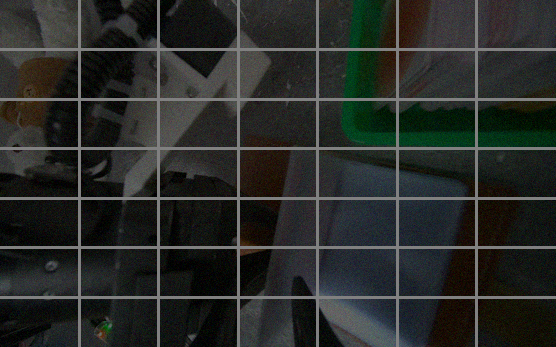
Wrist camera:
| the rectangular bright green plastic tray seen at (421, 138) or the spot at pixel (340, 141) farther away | spot at pixel (340, 141) |
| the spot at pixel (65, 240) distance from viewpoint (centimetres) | 7 |
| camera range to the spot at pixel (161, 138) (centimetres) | 8 |
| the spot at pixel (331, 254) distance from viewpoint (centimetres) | 12 |
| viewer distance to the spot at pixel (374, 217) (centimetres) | 11 |
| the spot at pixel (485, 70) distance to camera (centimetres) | 7 |
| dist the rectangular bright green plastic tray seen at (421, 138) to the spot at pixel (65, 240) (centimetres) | 14 |
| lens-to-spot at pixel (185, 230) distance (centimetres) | 6 |
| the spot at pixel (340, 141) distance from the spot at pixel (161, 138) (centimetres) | 11 |
